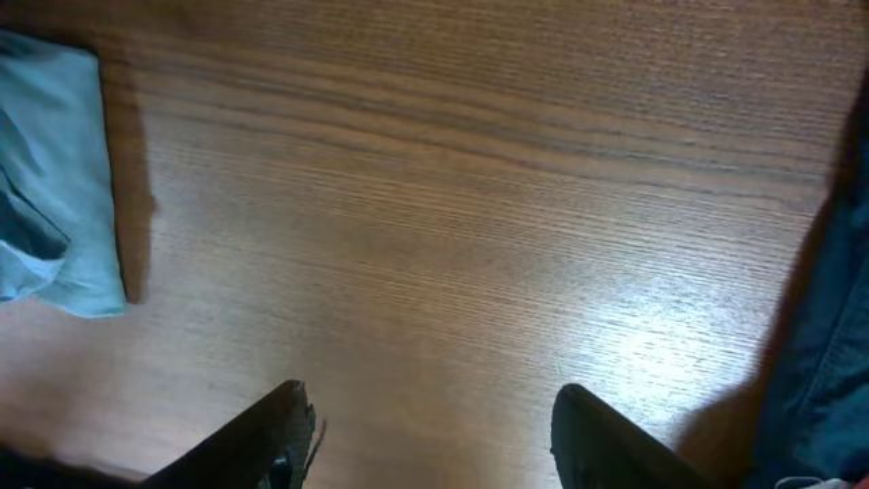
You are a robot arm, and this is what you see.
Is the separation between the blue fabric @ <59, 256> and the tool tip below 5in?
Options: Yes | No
No
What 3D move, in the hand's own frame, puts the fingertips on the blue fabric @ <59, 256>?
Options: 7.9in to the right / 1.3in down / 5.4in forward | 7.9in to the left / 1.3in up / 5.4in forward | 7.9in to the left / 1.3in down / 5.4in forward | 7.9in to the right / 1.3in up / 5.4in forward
7.9in to the left / 1.3in down / 5.4in forward
